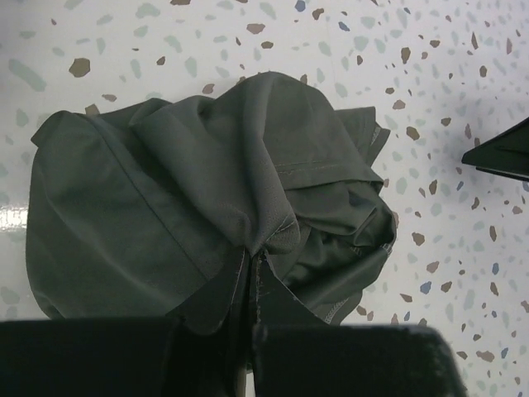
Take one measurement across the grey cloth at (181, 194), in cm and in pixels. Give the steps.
Actual size ≈ 28.2 cm
Edges: (30, 192), (379, 198)
Size in pixels = sqrt((379 - 30)^2 + (198 - 192)^2) = 349 px
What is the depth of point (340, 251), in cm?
30.1
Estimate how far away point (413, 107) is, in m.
0.397
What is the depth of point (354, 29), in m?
0.379
